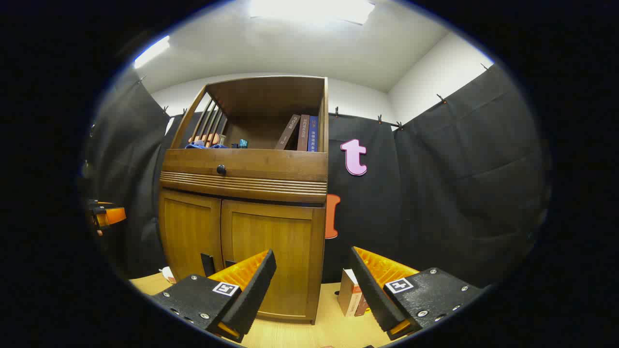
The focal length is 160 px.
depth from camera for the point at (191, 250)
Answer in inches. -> That's 12.4 inches.
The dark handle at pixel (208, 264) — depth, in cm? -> Somewhere near 29.2 centimeters.
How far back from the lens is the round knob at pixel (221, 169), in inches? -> Roughly 14.0 inches from the viewpoint.
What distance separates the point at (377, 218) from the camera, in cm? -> About 90.0 centimeters from the camera.
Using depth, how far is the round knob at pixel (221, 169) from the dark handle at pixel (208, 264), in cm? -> They're about 30.9 centimeters apart.
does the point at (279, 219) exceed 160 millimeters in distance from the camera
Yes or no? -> Yes.
